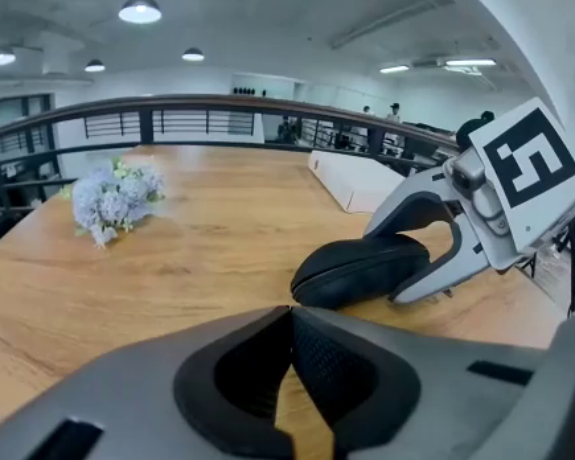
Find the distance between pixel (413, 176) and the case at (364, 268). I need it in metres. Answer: 0.11 m
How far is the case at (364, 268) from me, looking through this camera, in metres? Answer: 0.17 m
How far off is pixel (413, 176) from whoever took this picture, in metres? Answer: 0.18 m
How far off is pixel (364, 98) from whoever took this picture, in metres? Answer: 4.87 m
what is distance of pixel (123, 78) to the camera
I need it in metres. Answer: 3.26 m
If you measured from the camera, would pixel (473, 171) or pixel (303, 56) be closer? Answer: Pixel (473, 171)
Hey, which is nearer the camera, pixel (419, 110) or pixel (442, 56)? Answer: Pixel (442, 56)
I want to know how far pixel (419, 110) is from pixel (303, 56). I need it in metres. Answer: 3.34 m
